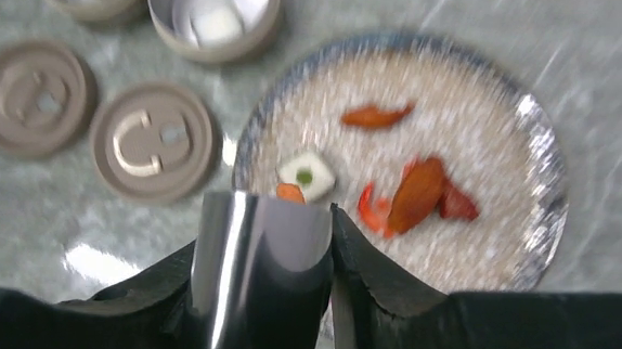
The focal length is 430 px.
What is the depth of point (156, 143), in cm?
38.1
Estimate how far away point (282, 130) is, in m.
0.38
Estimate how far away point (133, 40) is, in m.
0.41
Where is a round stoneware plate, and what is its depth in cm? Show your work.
Pixel: (475, 119)
Edge pixels: (278, 81), (563, 224)
Apparent size = sqrt((563 - 278)^2 + (224 - 81)^2) = 319 px
True size: about 26.4 cm
Distance from the camera = focal length * true size / apparent size = 430 * 26.4 / 319 = 35.6 cm
